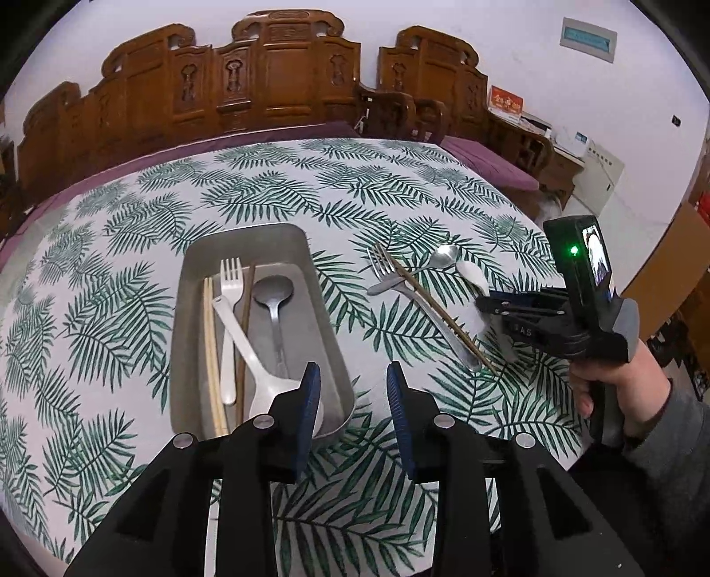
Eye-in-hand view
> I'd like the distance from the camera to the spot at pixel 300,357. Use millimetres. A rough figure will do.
232
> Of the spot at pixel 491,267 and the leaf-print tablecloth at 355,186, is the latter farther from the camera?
yes
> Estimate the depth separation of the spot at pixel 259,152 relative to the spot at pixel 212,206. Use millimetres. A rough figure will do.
157
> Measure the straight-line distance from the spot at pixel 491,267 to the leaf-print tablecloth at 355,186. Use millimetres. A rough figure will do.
265
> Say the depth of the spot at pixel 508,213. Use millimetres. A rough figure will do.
477
